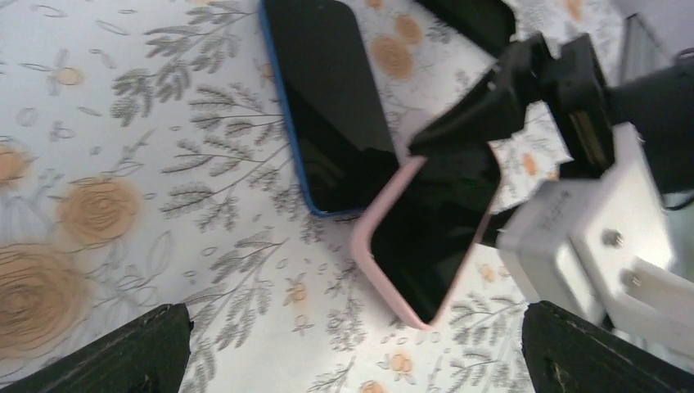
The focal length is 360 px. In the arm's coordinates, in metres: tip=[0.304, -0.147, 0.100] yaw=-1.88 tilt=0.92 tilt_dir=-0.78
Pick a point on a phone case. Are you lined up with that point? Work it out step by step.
Phone case: at (369, 220)
Going straight down, the gripper lands at: (258, 326)
Gap right in the image ≈ 0.048 m
Gap up in the image ≈ 0.052 m
Image right, in the arm's axes = (cos(yaw), sin(yaw)) = (cos(-1.88), sin(-1.88)) = (-0.304, -0.953)
Image up, in the arm's axes = (-sin(yaw), cos(yaw)) = (0.953, -0.304)
Move = gap right · image right + gap up · image up = 0.048 · (-0.304, -0.953) + 0.052 · (0.953, -0.304) = (0.035, -0.062) m
New position = tip + move = (0.304, -0.147) + (0.035, -0.062) = (0.339, -0.209) m
Distance to move = √(0.035² + (-0.062)²) = 0.071 m
Lined up (within 0.02 m)? 0.071 ≥ 0.02, so no
